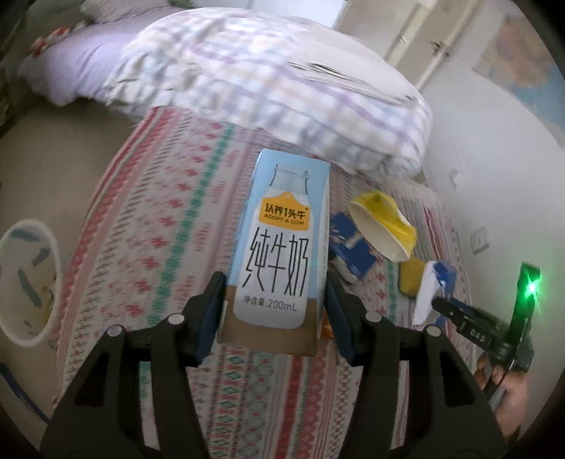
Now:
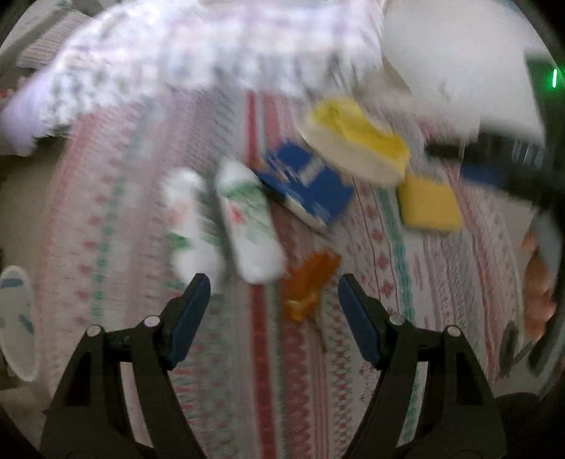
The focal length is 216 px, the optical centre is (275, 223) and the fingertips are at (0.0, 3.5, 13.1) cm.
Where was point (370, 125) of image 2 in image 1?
[398, 217]
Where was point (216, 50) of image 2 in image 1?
[309, 116]
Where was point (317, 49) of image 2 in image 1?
[381, 146]
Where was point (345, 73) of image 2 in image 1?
[391, 168]
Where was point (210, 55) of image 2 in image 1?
[302, 118]
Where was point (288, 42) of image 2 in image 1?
[363, 132]
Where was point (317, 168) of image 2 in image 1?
[356, 239]
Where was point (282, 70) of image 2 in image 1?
[347, 151]
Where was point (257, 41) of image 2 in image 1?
[341, 122]
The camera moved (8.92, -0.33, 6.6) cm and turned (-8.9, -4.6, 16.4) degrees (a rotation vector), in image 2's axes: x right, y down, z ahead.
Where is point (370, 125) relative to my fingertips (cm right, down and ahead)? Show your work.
Match in image 1: (398, 217)
Lens distortion: too large to triangulate
Estimated depth: about 19.1 cm
Right of the camera: about 9.9 cm
Down from the camera: about -10.1 cm
From the fingertips = (right, down, depth) - fingertips = (9.9, -10.1, 19.1) - (0.0, 3.5, 13.1) = (9.9, -13.6, 6.0) cm
Is that point where the fingertips would close? no
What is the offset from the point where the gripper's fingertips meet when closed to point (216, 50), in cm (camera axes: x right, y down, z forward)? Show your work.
Match in image 1: (309, 116)
Lens distortion: too large to triangulate
Estimated depth: about 19.3 cm
Right of the camera: about -7.1 cm
Down from the camera: about -21.1 cm
From the fingertips = (right, down, depth) - fingertips = (-7.1, -21.1, 19.3) - (0.0, 3.5, 13.1) = (-7.1, -24.6, 6.2) cm
Is that point where the fingertips would close? no
